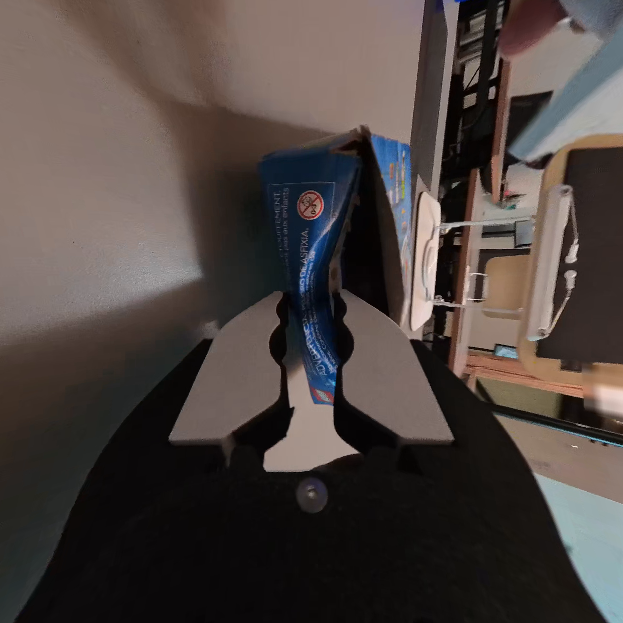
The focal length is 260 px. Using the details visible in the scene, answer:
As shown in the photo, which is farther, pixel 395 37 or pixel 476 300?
pixel 476 300

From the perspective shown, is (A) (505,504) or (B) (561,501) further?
(B) (561,501)

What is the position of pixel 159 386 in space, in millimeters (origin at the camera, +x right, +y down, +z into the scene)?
(-44, 22, 76)

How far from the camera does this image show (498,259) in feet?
4.796

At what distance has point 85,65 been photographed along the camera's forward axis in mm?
81

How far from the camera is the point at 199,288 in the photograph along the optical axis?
121 mm

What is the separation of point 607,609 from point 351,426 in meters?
6.102

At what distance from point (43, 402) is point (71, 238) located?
5.2cm

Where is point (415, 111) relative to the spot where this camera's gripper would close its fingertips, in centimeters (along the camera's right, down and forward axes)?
(13.6, -25.4, 19.8)

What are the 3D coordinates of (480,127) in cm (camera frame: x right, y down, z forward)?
(89.9, -98.2, 139.2)

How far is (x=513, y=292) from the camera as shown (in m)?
1.407

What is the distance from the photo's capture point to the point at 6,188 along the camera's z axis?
0.233ft

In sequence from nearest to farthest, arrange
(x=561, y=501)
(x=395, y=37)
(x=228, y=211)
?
1. (x=228, y=211)
2. (x=395, y=37)
3. (x=561, y=501)

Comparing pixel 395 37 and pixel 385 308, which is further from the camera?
pixel 395 37

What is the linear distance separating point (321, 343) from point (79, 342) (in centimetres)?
9.4

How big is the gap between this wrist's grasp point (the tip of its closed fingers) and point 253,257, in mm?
39

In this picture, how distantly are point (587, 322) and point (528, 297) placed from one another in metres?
0.082

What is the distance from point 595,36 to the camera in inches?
122.16

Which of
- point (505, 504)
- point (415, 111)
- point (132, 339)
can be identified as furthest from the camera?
point (415, 111)

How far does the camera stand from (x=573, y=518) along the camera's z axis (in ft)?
11.249

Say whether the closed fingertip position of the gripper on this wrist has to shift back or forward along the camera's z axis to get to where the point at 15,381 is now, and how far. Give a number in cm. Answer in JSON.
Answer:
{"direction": "back", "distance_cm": 6.8}

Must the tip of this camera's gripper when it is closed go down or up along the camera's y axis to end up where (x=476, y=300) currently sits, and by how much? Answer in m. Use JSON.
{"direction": "up", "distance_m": 0.055}

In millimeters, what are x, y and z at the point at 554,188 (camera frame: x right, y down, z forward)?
(322, -163, 347)

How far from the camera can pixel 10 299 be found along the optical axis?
74mm

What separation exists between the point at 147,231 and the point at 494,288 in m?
1.776

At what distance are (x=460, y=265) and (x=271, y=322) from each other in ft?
5.150

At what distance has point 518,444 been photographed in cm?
426.6
